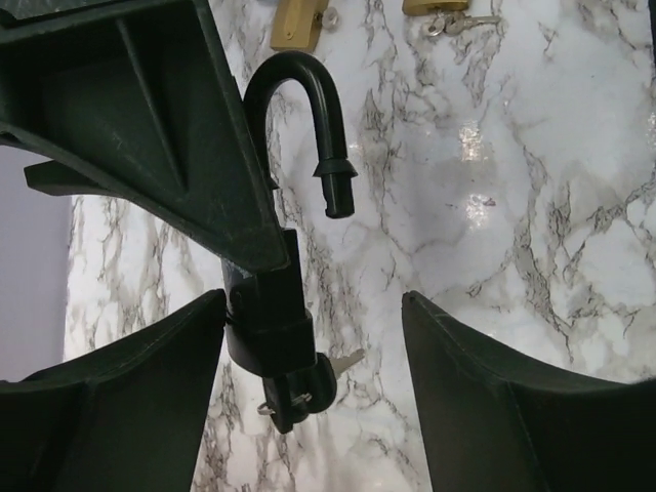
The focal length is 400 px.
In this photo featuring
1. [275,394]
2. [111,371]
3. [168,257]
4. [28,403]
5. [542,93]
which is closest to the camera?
[28,403]

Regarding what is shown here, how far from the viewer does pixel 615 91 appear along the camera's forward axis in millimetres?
276

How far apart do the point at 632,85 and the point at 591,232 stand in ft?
0.338

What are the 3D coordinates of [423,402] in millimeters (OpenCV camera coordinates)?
(28, 46, 121)

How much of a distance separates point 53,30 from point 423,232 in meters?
0.279

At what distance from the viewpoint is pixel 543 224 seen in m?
0.291

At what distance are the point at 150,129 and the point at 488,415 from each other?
0.114 m

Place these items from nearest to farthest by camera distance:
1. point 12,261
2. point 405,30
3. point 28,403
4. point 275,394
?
point 28,403
point 275,394
point 405,30
point 12,261

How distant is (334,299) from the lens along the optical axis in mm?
371

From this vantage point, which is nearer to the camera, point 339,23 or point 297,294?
point 297,294

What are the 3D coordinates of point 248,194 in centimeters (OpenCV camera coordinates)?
(-2.4, -1.7, 12.0)

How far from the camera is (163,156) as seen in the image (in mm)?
118

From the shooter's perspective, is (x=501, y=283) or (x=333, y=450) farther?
(x=333, y=450)

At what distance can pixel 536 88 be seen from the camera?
0.301 metres

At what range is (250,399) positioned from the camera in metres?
0.409

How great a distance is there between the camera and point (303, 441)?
0.374 metres

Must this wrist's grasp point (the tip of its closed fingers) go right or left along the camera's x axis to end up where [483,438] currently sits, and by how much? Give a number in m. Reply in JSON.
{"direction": "right", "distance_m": 0.035}

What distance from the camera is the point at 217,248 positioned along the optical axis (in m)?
0.119

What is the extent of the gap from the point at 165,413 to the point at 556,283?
27.5 centimetres

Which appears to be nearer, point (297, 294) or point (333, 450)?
point (297, 294)

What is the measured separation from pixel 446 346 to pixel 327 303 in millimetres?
282

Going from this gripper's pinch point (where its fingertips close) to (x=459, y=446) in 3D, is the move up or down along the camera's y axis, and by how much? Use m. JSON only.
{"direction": "down", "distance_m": 0.024}

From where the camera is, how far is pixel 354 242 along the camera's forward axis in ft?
1.201

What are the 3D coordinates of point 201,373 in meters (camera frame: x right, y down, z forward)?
(-0.040, 0.038, 0.123)

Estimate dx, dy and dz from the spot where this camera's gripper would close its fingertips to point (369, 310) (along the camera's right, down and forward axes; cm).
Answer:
(4.0, 3.3, 20.4)

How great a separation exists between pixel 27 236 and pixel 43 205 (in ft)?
0.167

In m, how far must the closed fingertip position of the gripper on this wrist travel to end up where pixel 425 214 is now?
0.211
